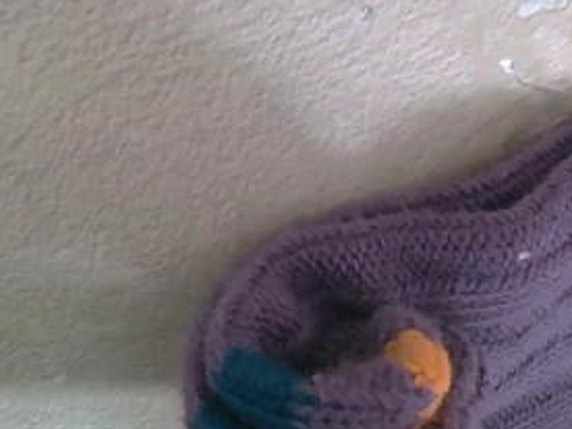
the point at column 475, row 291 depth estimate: 9.2cm
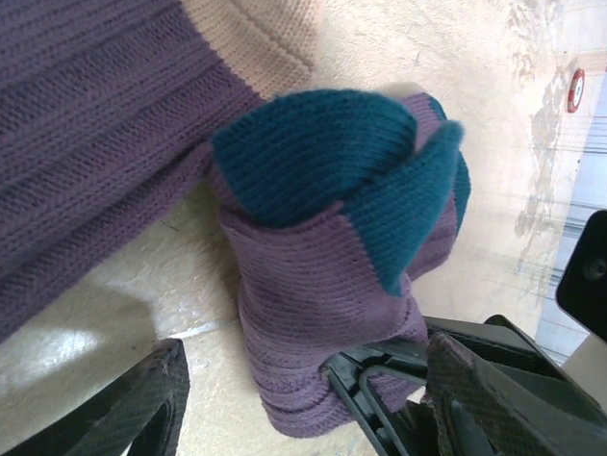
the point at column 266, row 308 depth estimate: 9.6cm
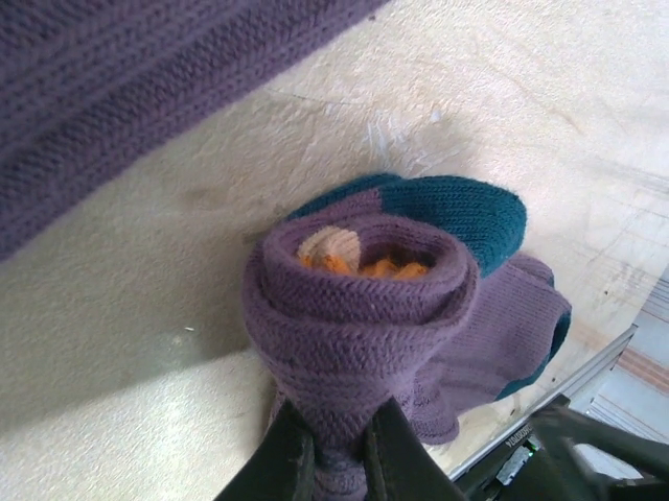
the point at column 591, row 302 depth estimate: 30.5cm
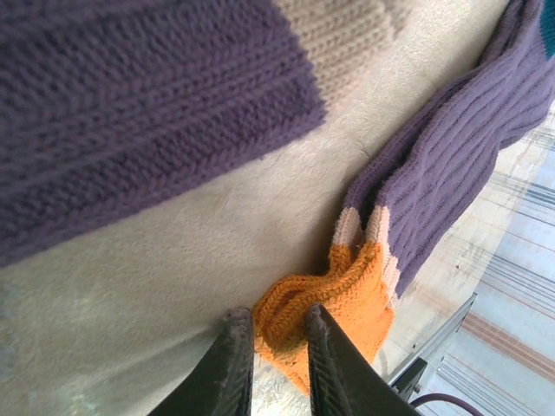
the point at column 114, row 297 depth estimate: 6.4cm
